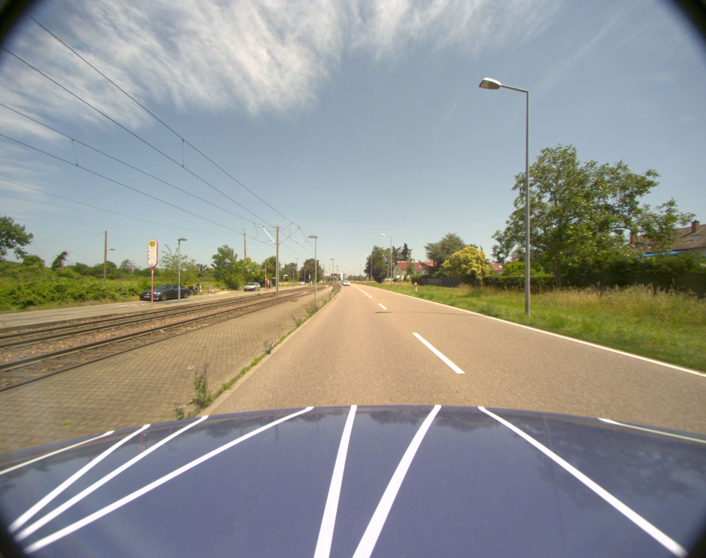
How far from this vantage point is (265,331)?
7.89 metres

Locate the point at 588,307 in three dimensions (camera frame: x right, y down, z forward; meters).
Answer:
(9.69, 1.05, 10.25)

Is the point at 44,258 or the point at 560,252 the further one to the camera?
the point at 44,258

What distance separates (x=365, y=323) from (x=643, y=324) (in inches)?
334

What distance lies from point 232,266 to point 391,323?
124 feet

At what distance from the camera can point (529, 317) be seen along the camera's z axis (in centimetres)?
887

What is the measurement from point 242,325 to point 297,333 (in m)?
2.18

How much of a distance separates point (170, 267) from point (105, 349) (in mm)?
23722

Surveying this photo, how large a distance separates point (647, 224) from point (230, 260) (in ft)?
150

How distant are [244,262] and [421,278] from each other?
42.0 m

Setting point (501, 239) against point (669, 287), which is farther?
point (501, 239)

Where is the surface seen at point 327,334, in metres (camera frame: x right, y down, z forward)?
(-0.82, 1.62, 7.63)

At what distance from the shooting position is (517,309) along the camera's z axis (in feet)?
38.9

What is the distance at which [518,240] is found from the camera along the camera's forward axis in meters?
19.2

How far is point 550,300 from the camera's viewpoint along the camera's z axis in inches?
481

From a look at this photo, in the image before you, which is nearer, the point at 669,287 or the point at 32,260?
the point at 669,287

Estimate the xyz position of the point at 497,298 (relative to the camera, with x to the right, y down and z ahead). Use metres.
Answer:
(9.41, 1.11, 16.34)

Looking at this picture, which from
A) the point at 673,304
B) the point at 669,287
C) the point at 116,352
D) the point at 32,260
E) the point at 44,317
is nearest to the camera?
the point at 116,352

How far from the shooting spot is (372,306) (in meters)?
15.2

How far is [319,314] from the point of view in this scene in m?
12.2

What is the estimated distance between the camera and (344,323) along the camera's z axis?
965 cm

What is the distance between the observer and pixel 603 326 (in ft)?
23.1

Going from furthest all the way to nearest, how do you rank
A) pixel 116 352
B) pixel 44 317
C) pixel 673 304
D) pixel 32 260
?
pixel 32 260 → pixel 44 317 → pixel 673 304 → pixel 116 352
